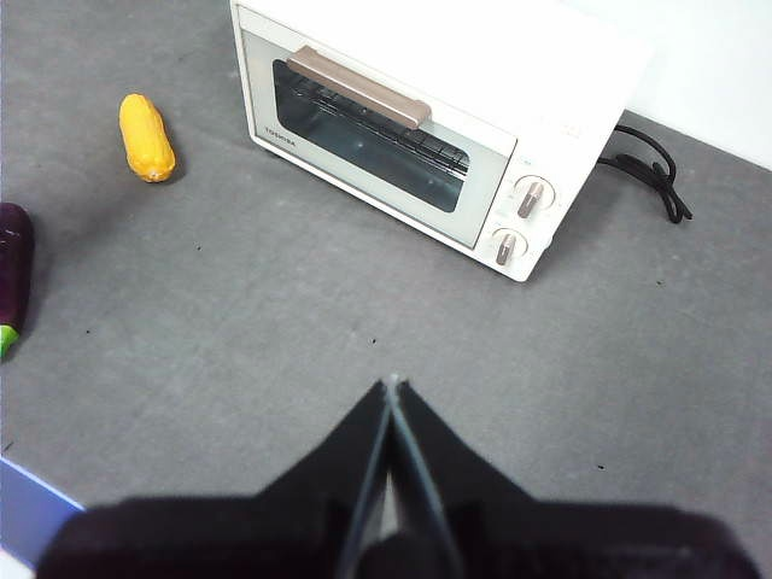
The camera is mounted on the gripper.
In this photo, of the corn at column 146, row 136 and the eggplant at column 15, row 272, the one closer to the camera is the eggplant.
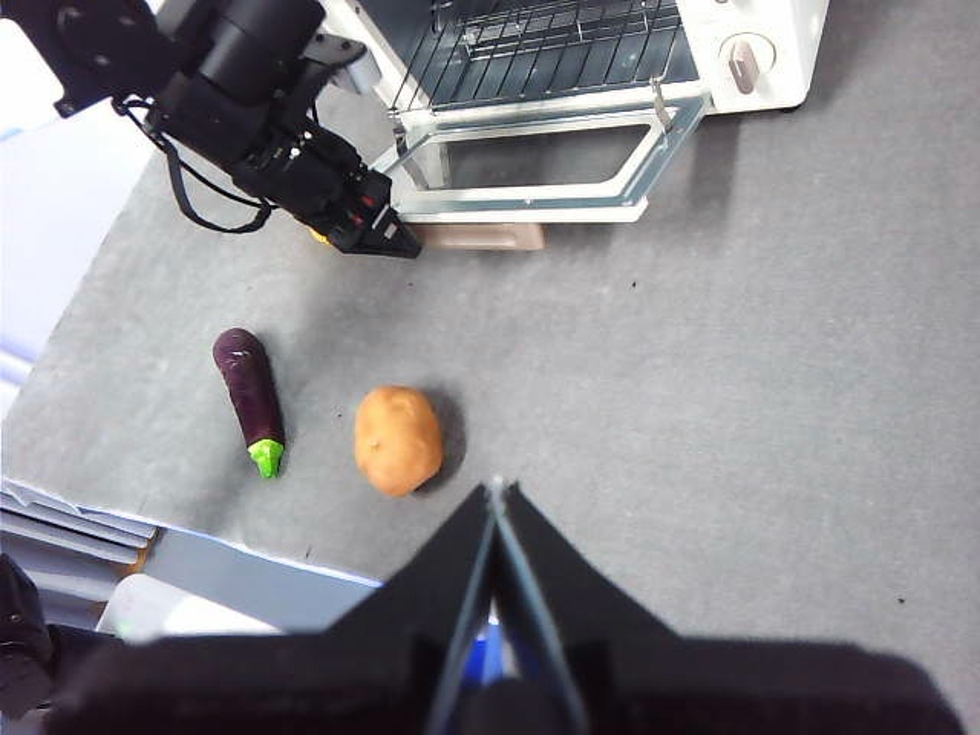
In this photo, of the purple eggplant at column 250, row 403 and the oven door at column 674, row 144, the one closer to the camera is the oven door.
